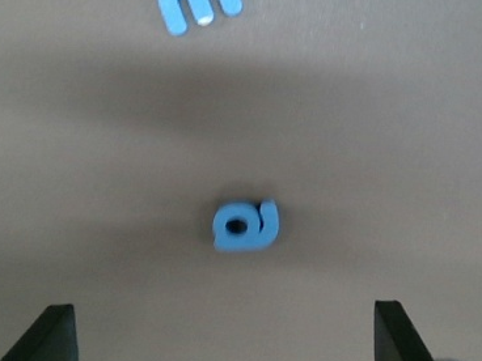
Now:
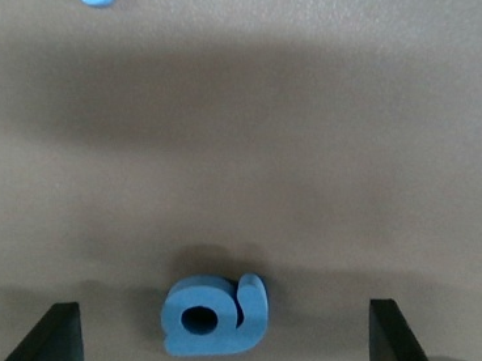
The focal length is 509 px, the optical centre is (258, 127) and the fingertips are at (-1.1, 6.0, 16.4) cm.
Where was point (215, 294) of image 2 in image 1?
[246, 211]
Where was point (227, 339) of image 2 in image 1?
[253, 239]
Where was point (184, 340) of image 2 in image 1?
[226, 240]
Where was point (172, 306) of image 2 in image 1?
[219, 219]
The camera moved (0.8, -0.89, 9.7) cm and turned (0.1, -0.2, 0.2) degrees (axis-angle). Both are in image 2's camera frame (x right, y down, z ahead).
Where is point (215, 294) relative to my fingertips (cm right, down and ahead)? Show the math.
Same point in image 1: (246, 211)
Lens distortion: small
Corrected for the turn = (246, 211) rotated by (-0.1, 0.2, -0.2) degrees = (248, 212)
Disparity in y = 212 - 294 = -82 px
Pixels from centre = 212 - 127 = 85 px
Depth = (focal length × move down - pixels from centre × move ahead) / disparity = (509 × (-0.89) - 85 × 9.7) / (-82) = (-453.01 - 824.5) / (-82) = -1277.51 / (-82) = 15.6 cm
Right of the camera = (x - centre x) × depth / focal length = (215 - 258) × 15.6 / 509 = -1.3 cm
Down from the camera = (y - centre y) × depth / focal length = (294 - 127) × 15.6 / 509 = 5.1 cm
From the fingertips = (right, down, depth) - fingertips = (-1.3, 5.1, 15.6) - (-1.1, 6.0, 16.4) = (-0.2, -0.9, -0.8) cm
Between the fingers? yes
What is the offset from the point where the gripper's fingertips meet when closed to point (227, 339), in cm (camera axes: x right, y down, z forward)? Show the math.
Same point in image 1: (253, 239)
Lens distortion: small
Corrected for the turn = (253, 239) rotated by (-0.1, 0.2, -0.2) degrees = (255, 240)
Disparity in y = 240 - 339 = -99 px
Pixels from centre = 240 - 127 = 113 px
Depth = (focal length × move down - pixels from centre × move ahead) / disparity = (509 × (-0.89) - 113 × 9.7) / (-99) = (-453.01 - 1096.1) / (-99) = -1549.11 / (-99) = 15.6 cm
Right of the camera = (x - centre x) × depth / focal length = (227 - 258) × 15.6 / 509 = -1.0 cm
Down from the camera = (y - centre y) × depth / focal length = (339 - 127) × 15.6 / 509 = 6.5 cm
From the fingertips = (right, down, depth) - fingertips = (-1.0, 6.5, 15.6) - (-1.1, 6.0, 16.4) = (0.1, 0.5, -0.8) cm
Between the fingers? yes
